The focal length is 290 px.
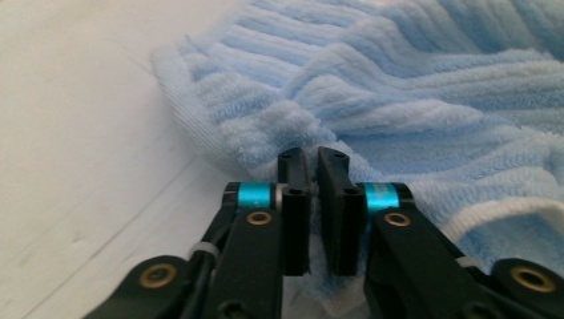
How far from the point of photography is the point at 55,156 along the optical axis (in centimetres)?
14.1

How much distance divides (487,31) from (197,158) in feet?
0.491

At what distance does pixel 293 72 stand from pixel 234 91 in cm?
6.1

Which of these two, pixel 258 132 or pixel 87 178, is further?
pixel 87 178

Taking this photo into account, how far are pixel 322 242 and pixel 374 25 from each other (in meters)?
0.106

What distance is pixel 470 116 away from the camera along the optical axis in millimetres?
106

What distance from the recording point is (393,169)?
10.7cm

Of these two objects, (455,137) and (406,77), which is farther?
(406,77)

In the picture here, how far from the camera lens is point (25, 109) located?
0.159 m

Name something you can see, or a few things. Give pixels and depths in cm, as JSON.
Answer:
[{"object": "towel", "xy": [399, 85], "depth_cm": 13.8}]

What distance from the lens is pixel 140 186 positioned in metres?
0.129

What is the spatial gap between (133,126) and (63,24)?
0.394ft

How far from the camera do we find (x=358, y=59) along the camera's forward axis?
13.4cm

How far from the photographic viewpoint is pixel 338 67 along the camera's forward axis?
12.9 centimetres

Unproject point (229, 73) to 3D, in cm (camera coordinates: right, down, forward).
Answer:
(-1.9, -3.1, 10.4)

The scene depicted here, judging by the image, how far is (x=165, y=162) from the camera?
13.4cm

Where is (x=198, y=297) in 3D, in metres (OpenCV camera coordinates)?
(-0.016, 0.027, 0.056)
